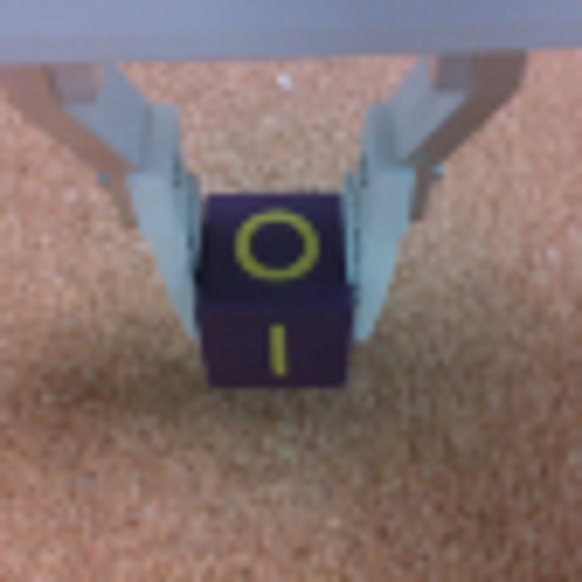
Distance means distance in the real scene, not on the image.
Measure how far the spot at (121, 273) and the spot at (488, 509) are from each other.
~13.1 cm.
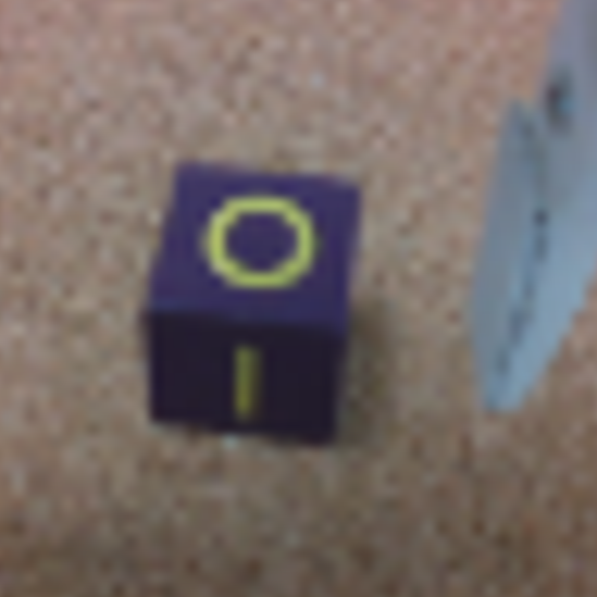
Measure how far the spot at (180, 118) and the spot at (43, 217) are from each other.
~4.3 cm.
